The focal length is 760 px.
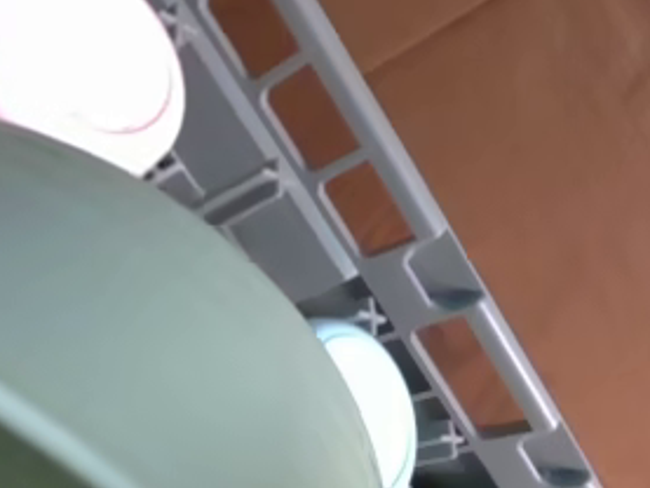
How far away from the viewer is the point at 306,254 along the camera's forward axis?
0.31 m

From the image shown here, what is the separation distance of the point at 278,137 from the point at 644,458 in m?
0.36

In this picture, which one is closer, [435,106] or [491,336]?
[491,336]

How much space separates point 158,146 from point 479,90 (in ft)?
0.93

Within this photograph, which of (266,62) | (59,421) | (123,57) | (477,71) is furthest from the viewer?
(477,71)

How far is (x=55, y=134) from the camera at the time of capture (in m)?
0.17

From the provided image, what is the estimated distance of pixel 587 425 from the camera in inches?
19.72

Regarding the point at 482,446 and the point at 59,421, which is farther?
the point at 482,446

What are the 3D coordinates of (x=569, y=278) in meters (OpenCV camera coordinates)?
(0.150, 0.021, 0.458)

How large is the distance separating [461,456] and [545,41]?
22.1cm

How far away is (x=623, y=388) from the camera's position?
1.560 feet

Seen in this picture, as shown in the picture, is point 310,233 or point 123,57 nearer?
point 123,57

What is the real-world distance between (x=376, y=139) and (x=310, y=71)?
0.03m

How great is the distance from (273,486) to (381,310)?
24.5 centimetres

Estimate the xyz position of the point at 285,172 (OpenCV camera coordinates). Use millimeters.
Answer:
(-15, -27, 296)

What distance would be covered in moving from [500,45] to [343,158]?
0.570 ft

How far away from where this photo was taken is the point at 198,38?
0.29m

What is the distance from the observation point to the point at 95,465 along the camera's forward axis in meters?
0.06

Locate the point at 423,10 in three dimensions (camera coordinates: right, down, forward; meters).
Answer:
(0.055, -0.127, 0.426)

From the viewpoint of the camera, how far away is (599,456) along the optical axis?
1.671 feet

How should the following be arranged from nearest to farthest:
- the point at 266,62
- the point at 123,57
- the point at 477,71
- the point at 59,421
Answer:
the point at 59,421 → the point at 123,57 → the point at 266,62 → the point at 477,71

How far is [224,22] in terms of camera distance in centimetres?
28.6

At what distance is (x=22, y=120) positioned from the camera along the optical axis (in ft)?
0.54
